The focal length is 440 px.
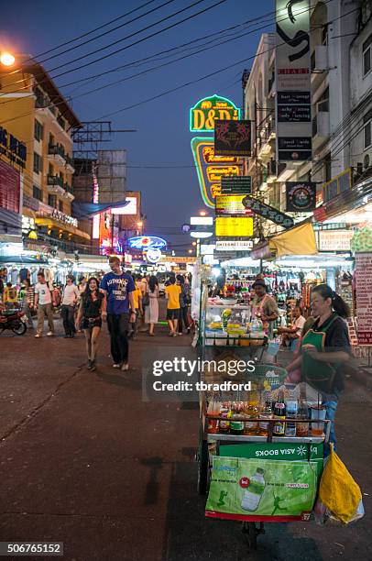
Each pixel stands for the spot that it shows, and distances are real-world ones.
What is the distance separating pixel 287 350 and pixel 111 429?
284 inches

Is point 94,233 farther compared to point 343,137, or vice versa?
point 94,233

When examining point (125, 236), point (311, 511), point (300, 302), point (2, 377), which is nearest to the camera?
point (311, 511)

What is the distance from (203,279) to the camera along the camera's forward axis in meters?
6.80

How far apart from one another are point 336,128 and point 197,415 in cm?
1806

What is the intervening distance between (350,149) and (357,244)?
513 inches

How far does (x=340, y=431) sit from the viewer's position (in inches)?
223

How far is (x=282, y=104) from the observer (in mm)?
16656

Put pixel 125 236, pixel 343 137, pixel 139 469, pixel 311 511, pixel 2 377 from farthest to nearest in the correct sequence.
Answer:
pixel 125 236, pixel 343 137, pixel 2 377, pixel 139 469, pixel 311 511

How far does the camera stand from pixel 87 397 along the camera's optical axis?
22.9 ft

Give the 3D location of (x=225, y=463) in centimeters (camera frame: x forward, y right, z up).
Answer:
(292, 27, -122)

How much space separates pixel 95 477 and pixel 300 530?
6.39 ft

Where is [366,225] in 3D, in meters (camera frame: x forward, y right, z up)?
(8.22, 3.40, 1.03)

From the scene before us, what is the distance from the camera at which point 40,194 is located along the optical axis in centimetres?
3781

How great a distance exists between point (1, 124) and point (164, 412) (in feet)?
113

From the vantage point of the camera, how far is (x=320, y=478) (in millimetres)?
2955

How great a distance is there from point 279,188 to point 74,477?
29.9 metres

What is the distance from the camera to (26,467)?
438cm

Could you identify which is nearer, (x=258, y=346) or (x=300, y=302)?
(x=258, y=346)

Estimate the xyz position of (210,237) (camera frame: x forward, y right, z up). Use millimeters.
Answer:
(43781, 2443, 4286)

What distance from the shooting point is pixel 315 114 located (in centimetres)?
2295

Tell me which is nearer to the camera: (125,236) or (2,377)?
(2,377)

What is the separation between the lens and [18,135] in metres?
34.8
